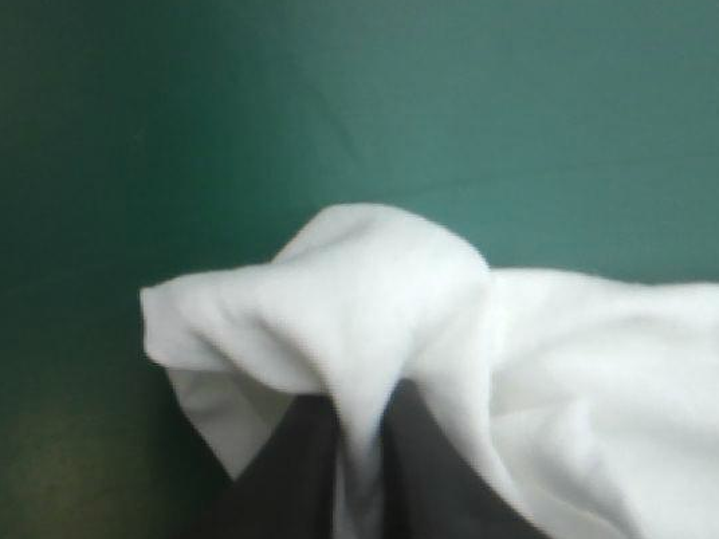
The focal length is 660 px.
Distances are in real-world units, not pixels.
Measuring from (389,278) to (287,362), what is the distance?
0.022m

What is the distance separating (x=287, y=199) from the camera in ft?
0.472

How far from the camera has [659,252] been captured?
0.144 meters

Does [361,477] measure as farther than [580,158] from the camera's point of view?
No

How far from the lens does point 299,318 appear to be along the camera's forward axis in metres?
0.107

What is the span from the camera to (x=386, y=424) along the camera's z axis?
0.329 ft

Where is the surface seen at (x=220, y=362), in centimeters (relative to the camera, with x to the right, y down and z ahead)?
(-2.5, 1.7, 11.9)

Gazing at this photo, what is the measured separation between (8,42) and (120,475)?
0.096 metres

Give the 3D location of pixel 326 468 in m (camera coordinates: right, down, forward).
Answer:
(-0.005, 0.028, 0.093)

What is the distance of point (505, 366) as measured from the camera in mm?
130

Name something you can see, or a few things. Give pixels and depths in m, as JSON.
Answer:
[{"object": "T-shirt", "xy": [337, 313], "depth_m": 0.108}]

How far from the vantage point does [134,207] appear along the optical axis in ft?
0.471

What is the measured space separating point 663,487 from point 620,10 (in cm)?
10.0

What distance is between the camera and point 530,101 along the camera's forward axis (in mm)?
144

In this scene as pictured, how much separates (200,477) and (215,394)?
0.023 m

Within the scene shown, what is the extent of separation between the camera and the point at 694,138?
0.474 feet

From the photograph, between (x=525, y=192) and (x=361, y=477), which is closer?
(x=361, y=477)
